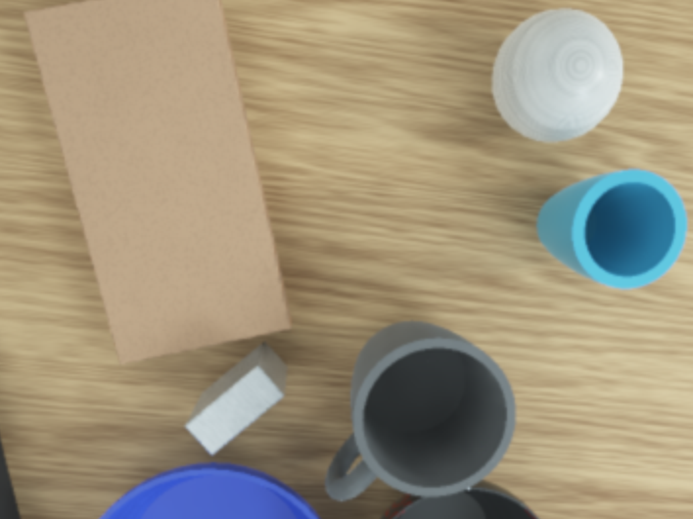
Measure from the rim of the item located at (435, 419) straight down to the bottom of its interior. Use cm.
6.0

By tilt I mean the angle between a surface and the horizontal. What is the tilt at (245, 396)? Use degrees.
1

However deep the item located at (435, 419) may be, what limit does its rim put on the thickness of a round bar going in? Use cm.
6.2

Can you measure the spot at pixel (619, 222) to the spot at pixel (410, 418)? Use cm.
14.2

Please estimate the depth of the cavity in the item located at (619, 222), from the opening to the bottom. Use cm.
6.2

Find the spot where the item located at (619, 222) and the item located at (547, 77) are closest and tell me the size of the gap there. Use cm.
2.0

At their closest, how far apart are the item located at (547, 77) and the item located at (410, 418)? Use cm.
9.6

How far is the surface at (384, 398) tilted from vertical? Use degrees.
90

